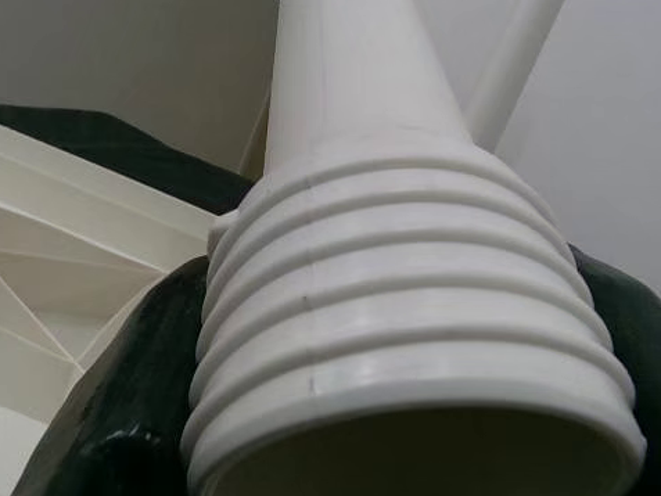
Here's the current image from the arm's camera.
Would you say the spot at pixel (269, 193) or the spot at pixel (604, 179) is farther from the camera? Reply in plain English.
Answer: The spot at pixel (604, 179) is deeper.
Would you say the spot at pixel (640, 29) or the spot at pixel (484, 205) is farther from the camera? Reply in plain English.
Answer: The spot at pixel (640, 29) is deeper.
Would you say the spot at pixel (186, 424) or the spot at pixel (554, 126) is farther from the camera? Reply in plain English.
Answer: The spot at pixel (554, 126) is deeper.
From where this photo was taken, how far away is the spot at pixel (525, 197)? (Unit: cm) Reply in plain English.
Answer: Roughly 6.6cm.
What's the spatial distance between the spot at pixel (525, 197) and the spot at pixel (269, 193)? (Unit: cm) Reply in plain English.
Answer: Approximately 3.0cm.
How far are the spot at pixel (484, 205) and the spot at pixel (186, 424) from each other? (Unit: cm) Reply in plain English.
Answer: Somewhere around 3.9cm.
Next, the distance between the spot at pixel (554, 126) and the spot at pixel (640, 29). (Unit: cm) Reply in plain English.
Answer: About 10.3cm apart.
